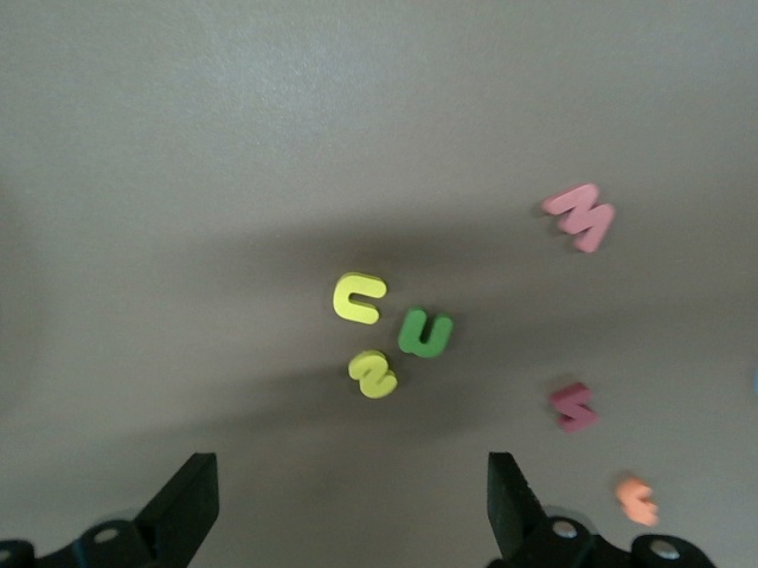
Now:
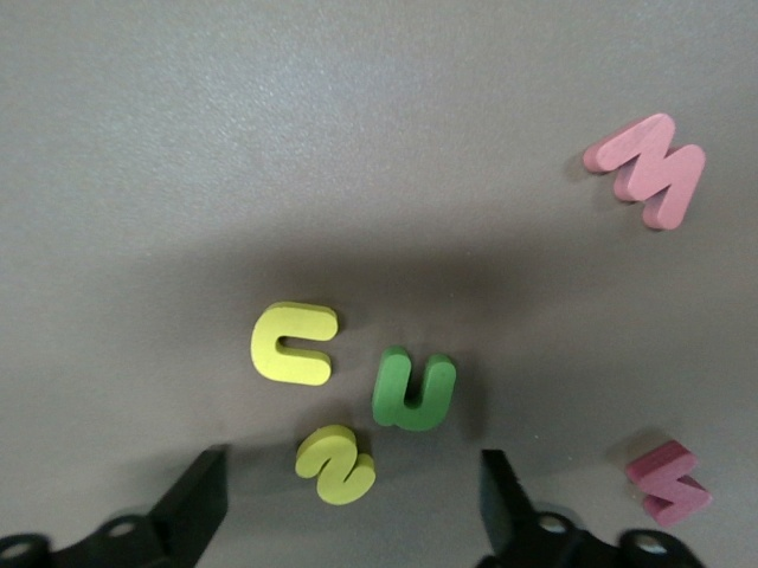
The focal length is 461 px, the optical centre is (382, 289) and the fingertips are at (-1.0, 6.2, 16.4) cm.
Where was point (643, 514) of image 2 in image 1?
[555, 426]
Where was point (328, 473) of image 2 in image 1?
[368, 378]
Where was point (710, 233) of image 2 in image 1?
[614, 256]
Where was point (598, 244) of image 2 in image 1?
[546, 256]
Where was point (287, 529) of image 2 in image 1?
[339, 412]
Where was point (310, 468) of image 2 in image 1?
[357, 373]
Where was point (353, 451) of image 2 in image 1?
[385, 365]
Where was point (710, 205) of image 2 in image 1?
[615, 240]
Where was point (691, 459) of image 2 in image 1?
[588, 392]
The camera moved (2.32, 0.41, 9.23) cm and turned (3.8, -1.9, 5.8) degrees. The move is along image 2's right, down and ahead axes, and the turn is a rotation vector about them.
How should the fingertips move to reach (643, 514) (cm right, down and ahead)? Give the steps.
In image 1: (555, 426)
Lens distortion: small
Corrected for the turn = (555, 426) rotated by (-3.8, 1.9, -5.8) degrees = (592, 442)
Shift in y = 442 - 514 = -72 px
Pixels from centre = 442 - 289 = 153 px
Depth = (focal length × move down - pixels from centre × move ahead) / shift = (461 × 0.41 - 153 × 9.23) / (-72) = (189.01 - 1412.19) / (-72) = -1223.18 / (-72) = 17.0 cm
Right of the camera ≈ 9.8 cm
Down from the camera ≈ 8.4 cm
From the fingertips = (right, down, depth) - fingertips = (9.8, 8.4, 17.0) - (-1.0, 6.2, 16.4) = (10.8, 2.2, 0.6) cm
Between the fingers? no
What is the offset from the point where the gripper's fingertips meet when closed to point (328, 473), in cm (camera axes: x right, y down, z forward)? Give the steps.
In image 1: (368, 378)
Lens distortion: small
Corrected for the turn = (368, 378) rotated by (-3.8, 1.9, -5.8) degrees = (394, 410)
Shift in x = 394 - 328 = 66 px
Pixels from centre = 394 - 382 = 12 px
Depth = (focal length × move right - pixels from centre × move ahead) / shift = (461 × 2.32 - 12 × 9.23) / 66 = (1069.52 - 110.76) / 66 = 958.76 / 66 = 14.5 cm
Right of the camera = (x - centre x) × depth / focal length = (328 - 382) × 14.5 / 461 = -1.7 cm
Down from the camera = (y - centre y) × depth / focal length = (473 - 289) × 14.5 / 461 = 5.8 cm
From the fingertips = (right, down, depth) - fingertips = (-1.7, 5.8, 14.5) - (-1.0, 6.2, 16.4) = (-0.7, -0.4, -1.9) cm
Between the fingers? yes
